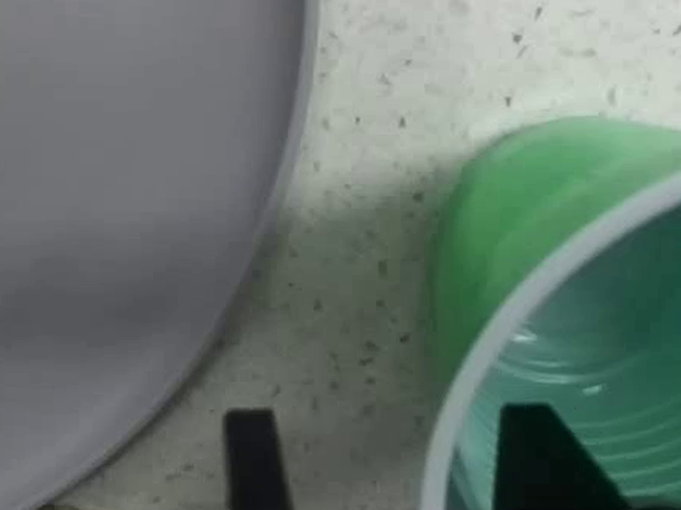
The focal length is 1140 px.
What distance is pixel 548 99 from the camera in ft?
0.809

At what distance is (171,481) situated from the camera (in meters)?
0.263

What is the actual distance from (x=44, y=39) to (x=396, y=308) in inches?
3.74

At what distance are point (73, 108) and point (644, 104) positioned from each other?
118 millimetres

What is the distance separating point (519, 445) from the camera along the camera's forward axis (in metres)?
0.165

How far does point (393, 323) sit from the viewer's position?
10.11 inches

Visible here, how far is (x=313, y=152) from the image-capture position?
24.5 centimetres

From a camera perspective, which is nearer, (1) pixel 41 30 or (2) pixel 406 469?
(1) pixel 41 30

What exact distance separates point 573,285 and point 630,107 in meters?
0.038

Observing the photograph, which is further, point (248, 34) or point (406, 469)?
point (406, 469)

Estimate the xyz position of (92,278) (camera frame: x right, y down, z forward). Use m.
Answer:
(-0.054, 0.005, 0.244)

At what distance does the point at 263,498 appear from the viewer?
0.446 feet

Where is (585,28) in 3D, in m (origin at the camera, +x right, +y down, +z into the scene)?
(0.048, -0.045, 0.243)

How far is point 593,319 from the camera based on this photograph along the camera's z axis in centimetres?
25.7

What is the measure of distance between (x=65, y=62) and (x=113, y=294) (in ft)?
0.164

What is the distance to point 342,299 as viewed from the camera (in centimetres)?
25.4

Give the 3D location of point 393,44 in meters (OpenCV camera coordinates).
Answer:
(0.010, -0.043, 0.241)

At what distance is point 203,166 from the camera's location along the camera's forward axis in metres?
0.239

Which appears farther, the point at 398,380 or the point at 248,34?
the point at 398,380

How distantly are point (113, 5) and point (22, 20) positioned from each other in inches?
0.75

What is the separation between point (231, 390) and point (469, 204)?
0.071m
